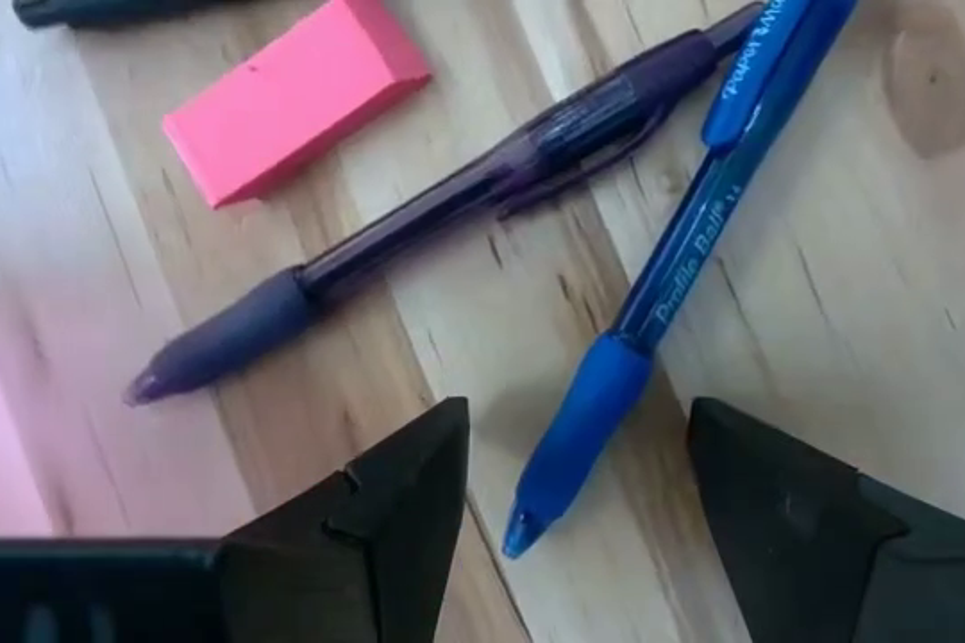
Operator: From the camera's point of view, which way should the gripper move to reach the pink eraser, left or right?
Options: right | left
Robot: left
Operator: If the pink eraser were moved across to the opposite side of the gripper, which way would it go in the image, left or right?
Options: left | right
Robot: right
